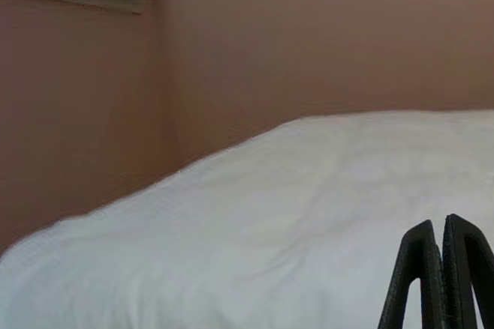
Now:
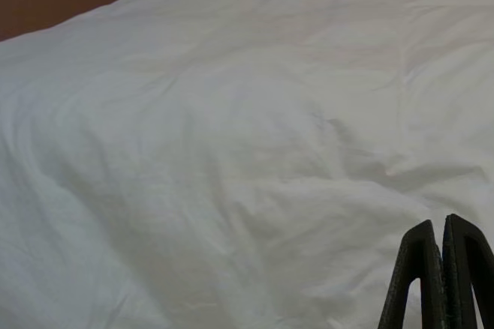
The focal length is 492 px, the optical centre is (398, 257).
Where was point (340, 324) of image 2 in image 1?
out of view
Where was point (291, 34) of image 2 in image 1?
[394, 205]
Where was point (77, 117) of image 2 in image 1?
[207, 297]
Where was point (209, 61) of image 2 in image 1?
[329, 237]
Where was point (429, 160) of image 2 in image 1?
out of view
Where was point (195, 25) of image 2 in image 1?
[291, 193]
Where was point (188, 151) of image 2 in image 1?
out of view
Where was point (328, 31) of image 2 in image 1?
[428, 202]
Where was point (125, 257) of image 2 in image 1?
out of view
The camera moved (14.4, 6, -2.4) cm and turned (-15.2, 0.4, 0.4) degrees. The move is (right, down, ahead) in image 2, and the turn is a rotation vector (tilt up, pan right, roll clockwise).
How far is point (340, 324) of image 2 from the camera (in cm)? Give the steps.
Match in image 1: out of view, so can't triangulate
Depth by eye: about 53.7 cm
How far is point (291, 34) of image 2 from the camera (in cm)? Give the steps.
Match in image 1: (394, 205)
Lens distortion: small
With the camera's turn undone = (394, 205) rotated by (15.2, -0.4, -0.4) degrees = (389, 66)
Parallax in x = 389 - 291 = 98 px
Pixels from centre = 389 - 398 = -9 px
Depth = (focal length * move right - pixels from centre * move ahead) / parallax = (492 * 14.4 - (-9) * (-2.4)) / 98 = (7084.8 - 21.6) / 98 = 7063.2 / 98 = 72.1 cm
